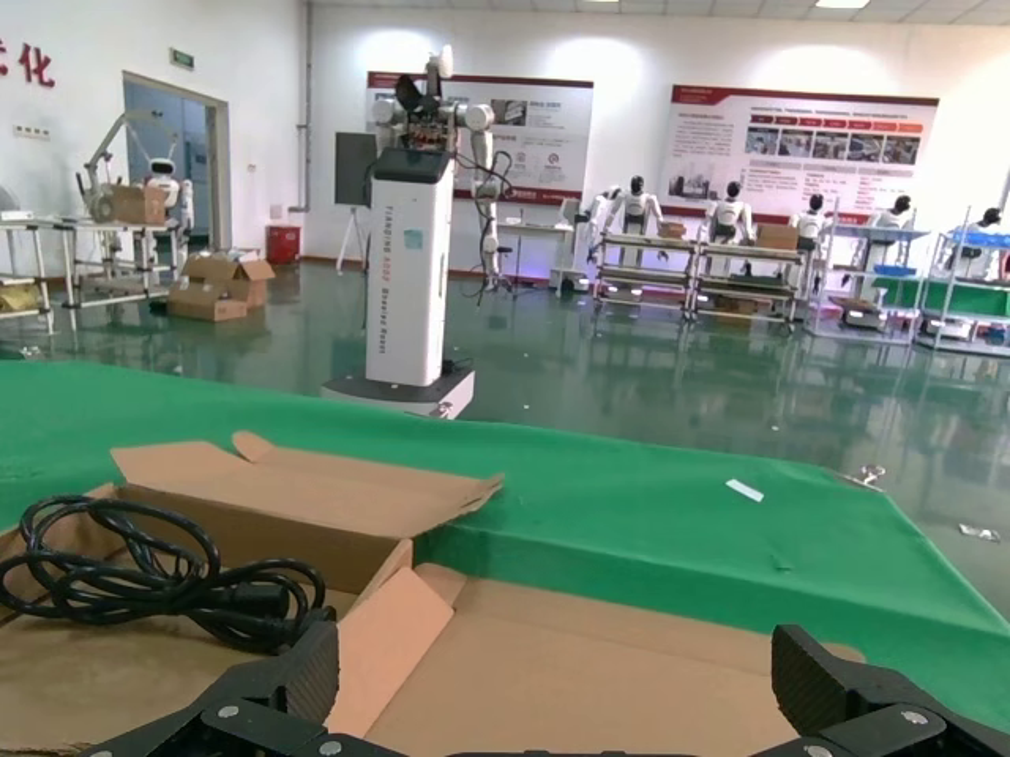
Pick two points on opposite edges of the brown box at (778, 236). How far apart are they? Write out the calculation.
Physical size ≈ 34.8 cm
Edge pixels: (759, 234), (798, 239)
Size in the image = √((798 − 759)² + (239 − 234)²) = 39 px
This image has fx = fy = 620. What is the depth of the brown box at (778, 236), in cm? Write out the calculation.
Depth = focal length × physical size / size in the image = 620 × 34.8 / 39 = 553.2 cm
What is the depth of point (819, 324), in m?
5.85
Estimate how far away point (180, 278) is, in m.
4.98
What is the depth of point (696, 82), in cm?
600.4
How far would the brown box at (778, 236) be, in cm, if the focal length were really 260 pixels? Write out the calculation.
Depth = focal length × physical size / size in the image = 260 × 34.8 / 39 = 232.0 cm
